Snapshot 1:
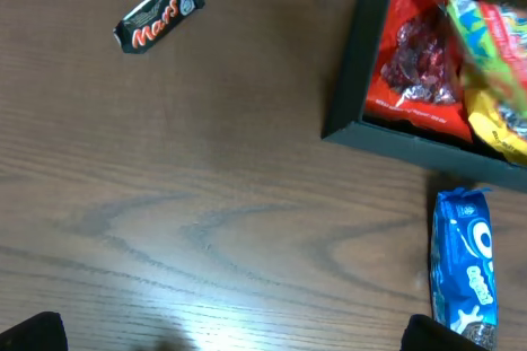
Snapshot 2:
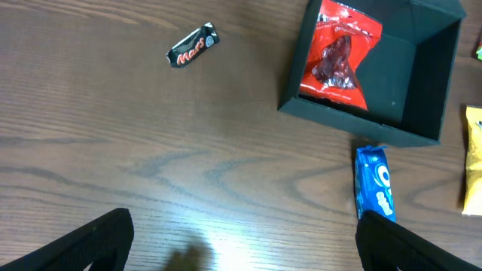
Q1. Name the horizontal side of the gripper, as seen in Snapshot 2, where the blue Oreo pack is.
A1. Right.

